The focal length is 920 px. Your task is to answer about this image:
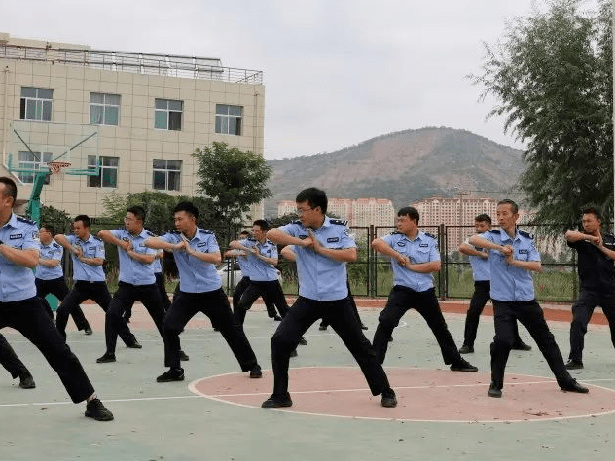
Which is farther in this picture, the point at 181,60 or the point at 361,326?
the point at 181,60

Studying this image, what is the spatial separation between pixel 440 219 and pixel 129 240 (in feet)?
56.4

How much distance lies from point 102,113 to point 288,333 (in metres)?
39.4

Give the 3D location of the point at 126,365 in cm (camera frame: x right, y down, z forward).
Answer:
(-224, 167, 1134)

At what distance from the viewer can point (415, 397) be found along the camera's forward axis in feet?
29.7

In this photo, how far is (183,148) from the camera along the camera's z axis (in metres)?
47.3

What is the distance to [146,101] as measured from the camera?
1827 inches

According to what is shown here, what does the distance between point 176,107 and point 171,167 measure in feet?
10.3

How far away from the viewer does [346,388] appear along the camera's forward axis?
9.60m

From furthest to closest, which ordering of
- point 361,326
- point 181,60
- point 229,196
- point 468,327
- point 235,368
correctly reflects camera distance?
point 181,60 → point 229,196 → point 468,327 → point 235,368 → point 361,326

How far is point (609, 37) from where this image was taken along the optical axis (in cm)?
2693

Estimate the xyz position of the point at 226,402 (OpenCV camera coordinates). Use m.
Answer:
(-0.76, 1.60, 8.59)

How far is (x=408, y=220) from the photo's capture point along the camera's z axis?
1143 cm

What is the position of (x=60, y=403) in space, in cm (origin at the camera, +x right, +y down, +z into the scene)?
(-225, 157, 832)

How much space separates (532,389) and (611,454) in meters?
3.13

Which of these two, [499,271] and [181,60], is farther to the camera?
[181,60]

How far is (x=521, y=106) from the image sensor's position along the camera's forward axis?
27648 millimetres

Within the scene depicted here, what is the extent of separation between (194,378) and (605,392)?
4.34m

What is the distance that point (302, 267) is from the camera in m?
8.36

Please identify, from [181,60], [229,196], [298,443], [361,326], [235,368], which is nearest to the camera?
[298,443]

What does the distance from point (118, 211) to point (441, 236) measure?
2070 centimetres

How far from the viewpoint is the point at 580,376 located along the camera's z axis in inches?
425

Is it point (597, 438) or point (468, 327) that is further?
point (468, 327)
